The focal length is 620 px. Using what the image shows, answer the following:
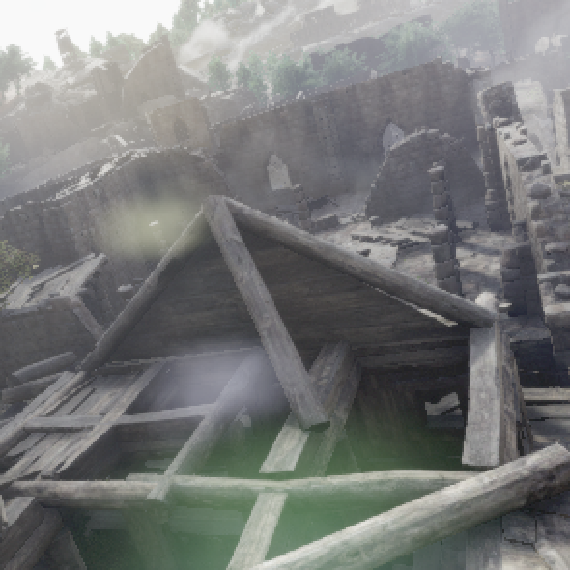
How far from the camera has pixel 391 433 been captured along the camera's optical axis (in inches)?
506

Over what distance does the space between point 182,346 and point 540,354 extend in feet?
28.7

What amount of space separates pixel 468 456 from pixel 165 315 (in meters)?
7.14

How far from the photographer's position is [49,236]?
28.6 metres

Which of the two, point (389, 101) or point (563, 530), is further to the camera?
point (389, 101)

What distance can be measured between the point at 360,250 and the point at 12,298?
638 inches

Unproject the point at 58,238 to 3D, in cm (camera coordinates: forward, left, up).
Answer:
(2847, 1097, 224)

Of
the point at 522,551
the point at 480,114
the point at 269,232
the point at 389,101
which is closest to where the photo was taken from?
the point at 522,551

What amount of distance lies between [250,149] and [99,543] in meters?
36.2

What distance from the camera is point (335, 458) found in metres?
10.4

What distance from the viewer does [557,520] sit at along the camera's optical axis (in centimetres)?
666

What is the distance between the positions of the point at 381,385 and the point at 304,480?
4.63 m

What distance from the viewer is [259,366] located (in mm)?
12025

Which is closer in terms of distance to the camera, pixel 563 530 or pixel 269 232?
pixel 563 530

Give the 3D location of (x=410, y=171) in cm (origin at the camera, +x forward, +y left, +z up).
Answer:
(3450, -635, 603)

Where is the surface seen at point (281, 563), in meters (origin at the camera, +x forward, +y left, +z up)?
(6.22, 0.08, -2.78)

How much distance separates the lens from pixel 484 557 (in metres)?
6.32

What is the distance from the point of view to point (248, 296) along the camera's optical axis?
1030 cm

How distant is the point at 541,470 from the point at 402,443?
6.26 meters

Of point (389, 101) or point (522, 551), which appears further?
point (389, 101)

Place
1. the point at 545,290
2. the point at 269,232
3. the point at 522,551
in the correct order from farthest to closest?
the point at 545,290 > the point at 269,232 > the point at 522,551

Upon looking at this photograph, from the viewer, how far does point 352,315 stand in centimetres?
1179

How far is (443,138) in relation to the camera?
1329 inches
